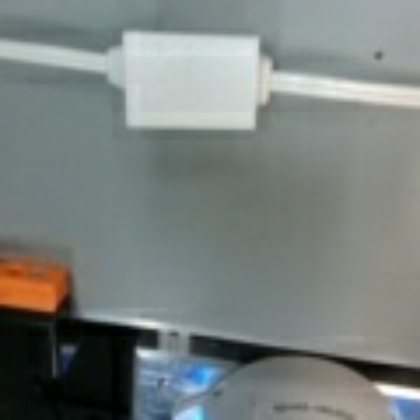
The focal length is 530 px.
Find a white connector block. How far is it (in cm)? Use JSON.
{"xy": [173, 82], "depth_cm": 17.6}
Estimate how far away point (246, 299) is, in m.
0.236
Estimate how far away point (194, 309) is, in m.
0.242
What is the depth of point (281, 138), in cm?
20.6
